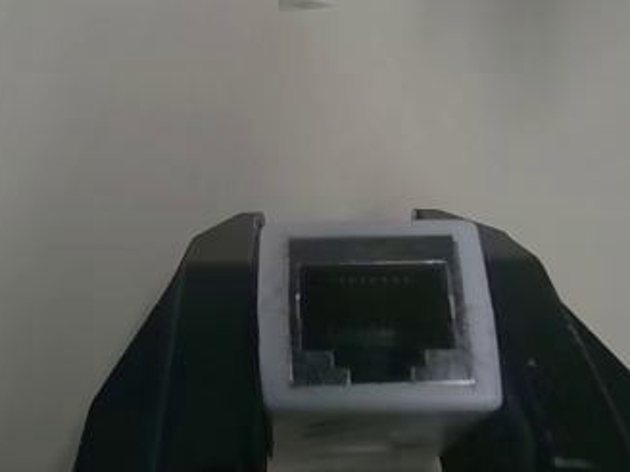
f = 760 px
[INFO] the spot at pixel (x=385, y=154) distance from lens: 0.12m
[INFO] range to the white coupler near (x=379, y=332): 0.07m
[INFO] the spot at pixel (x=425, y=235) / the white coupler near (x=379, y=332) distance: 0.01m
